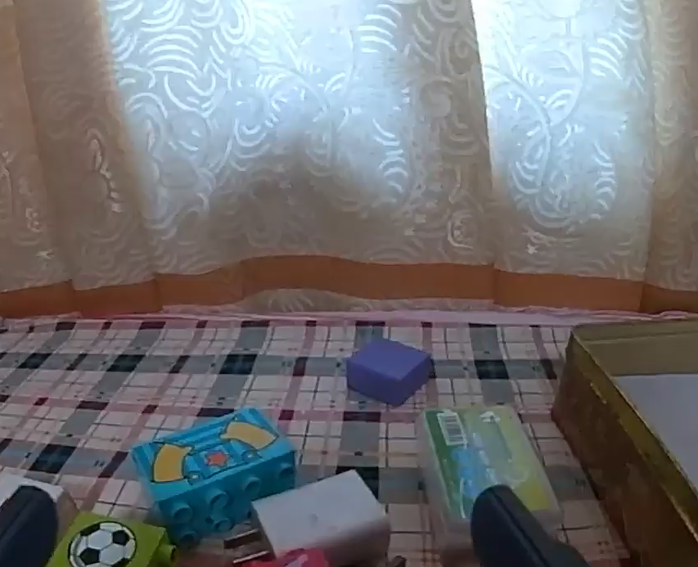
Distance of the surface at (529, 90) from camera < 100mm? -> No
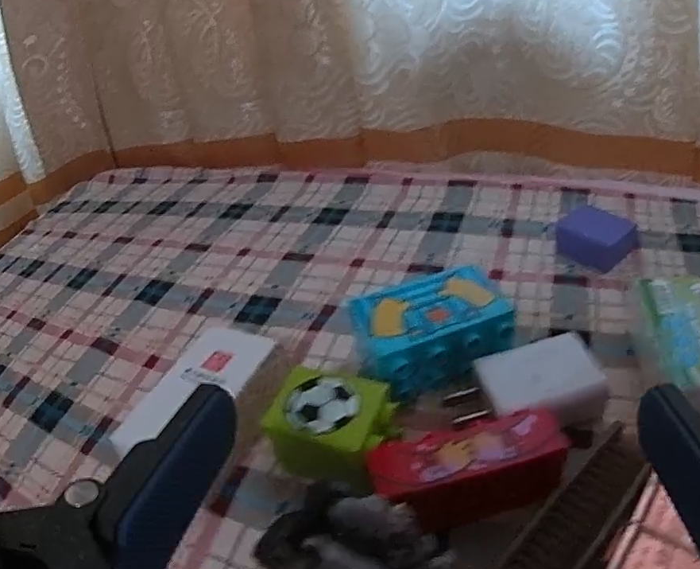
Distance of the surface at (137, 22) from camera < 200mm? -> No
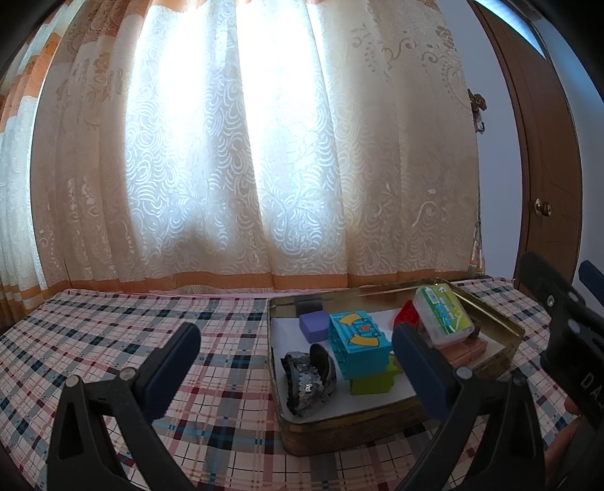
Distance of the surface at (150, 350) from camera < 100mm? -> No
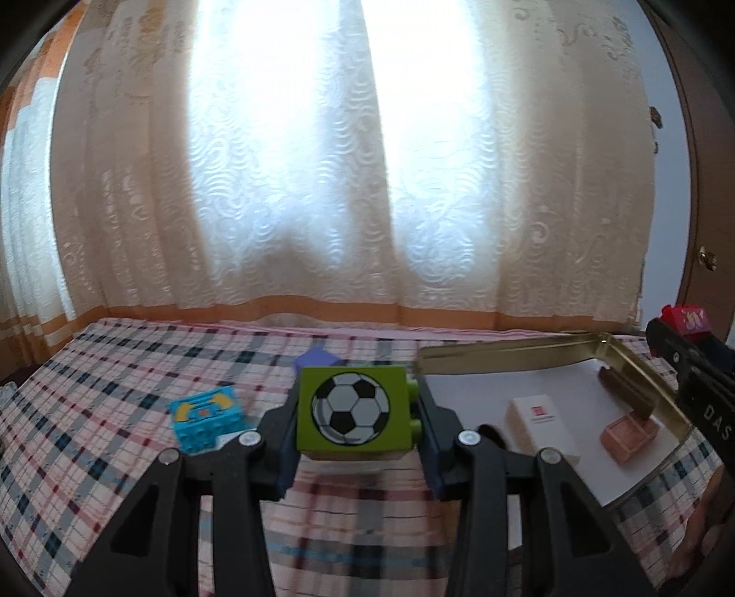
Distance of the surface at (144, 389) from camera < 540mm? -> Yes
